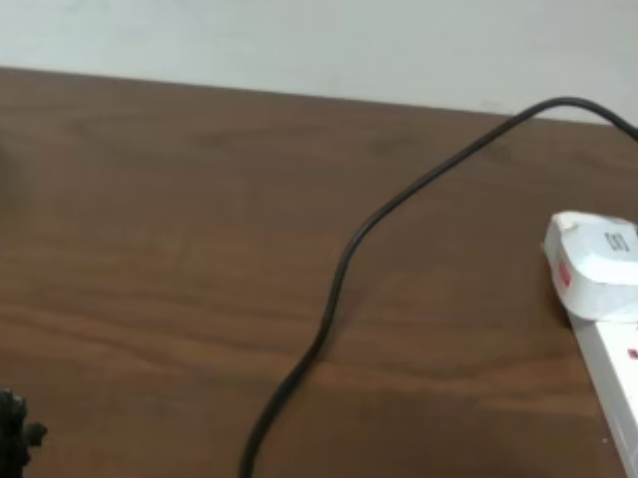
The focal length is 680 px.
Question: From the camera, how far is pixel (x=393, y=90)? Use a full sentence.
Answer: The depth of pixel (x=393, y=90) is 608 mm.

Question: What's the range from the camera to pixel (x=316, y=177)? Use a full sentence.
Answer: Pixel (x=316, y=177) lies at roughly 490 mm from the camera.

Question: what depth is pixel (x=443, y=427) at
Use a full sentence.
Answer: The z-distance from the camera to pixel (x=443, y=427) is 307 mm.

